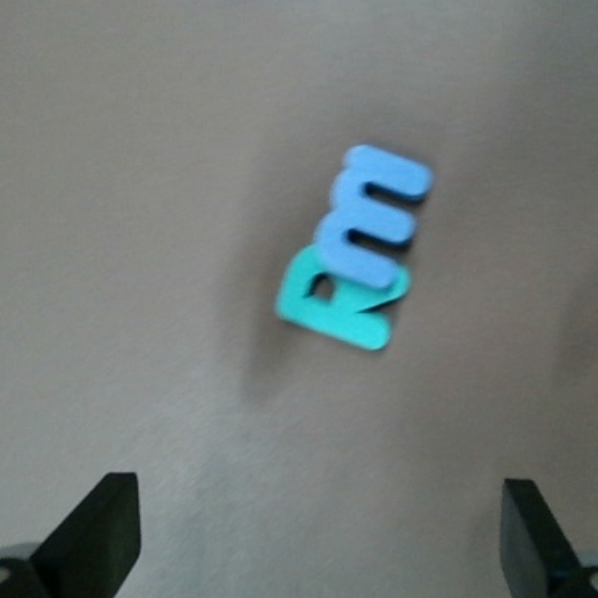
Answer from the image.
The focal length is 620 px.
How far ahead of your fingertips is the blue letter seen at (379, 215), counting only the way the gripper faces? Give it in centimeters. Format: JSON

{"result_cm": 1.3}

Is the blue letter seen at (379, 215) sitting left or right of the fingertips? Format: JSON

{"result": "right"}

